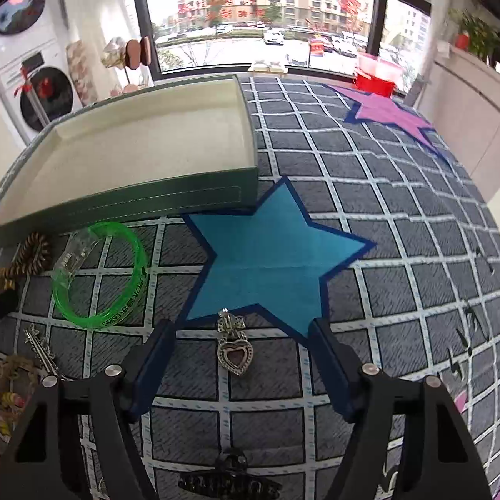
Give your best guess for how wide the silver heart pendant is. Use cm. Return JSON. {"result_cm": 1.7}
